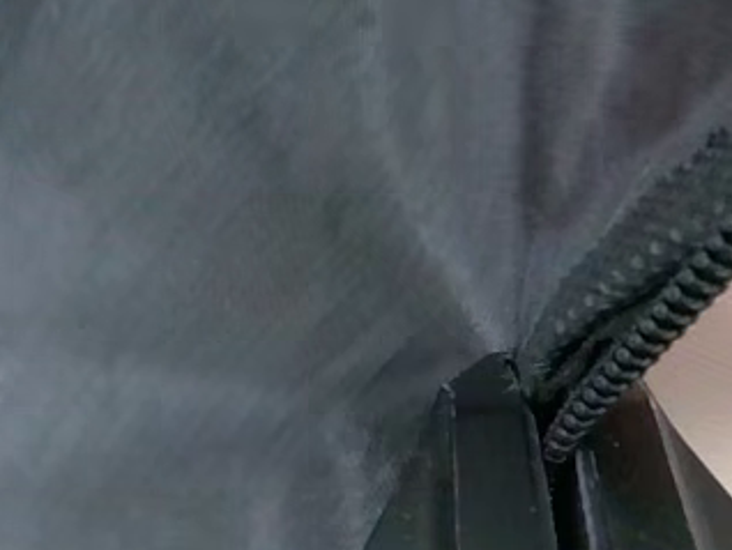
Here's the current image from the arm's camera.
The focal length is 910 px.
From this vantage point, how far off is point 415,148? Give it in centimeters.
9.9
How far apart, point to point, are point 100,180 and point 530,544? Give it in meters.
0.074
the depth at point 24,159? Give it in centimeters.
11.8
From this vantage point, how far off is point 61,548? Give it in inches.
4.8
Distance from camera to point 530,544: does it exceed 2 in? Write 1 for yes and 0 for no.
1
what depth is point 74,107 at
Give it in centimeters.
11.4
